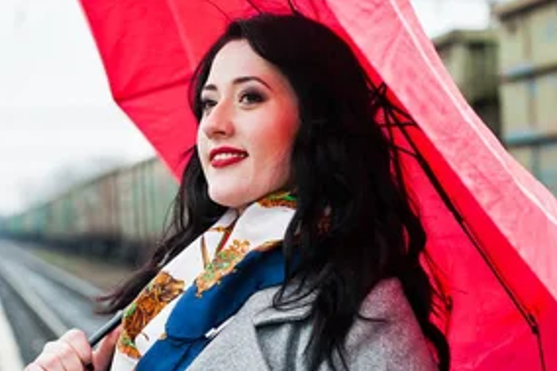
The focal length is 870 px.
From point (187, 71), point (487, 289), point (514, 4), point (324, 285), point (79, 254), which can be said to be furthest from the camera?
point (79, 254)

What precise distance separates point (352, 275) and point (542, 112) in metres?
6.40

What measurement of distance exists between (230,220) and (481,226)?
454 mm

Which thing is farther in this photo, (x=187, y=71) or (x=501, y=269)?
(x=187, y=71)

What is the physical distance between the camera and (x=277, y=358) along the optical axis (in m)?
1.36

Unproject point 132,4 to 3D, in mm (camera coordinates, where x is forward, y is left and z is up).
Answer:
(2120, 356, 439)

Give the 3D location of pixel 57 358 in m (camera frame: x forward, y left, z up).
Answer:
(1.57, 0.40, -0.32)

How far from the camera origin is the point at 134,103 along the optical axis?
2.23 meters

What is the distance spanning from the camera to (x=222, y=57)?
63.1 inches

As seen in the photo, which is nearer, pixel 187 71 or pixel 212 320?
pixel 212 320

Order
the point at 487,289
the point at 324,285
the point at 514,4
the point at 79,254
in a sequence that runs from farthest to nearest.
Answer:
the point at 79,254 → the point at 514,4 → the point at 487,289 → the point at 324,285

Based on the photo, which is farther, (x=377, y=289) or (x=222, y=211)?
(x=222, y=211)

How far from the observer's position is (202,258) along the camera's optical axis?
1.59 m

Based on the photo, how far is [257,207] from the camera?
4.99ft

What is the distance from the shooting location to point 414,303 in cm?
150

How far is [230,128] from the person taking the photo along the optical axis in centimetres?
156

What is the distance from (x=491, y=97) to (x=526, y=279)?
294 inches

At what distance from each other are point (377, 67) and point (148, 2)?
39.6 inches

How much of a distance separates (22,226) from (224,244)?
228 ft

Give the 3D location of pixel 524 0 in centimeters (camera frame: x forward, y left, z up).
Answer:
(737, -204, 153)

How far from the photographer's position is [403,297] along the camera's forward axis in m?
1.43

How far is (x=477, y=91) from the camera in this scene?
8604 mm

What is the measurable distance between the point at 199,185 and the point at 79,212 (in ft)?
112
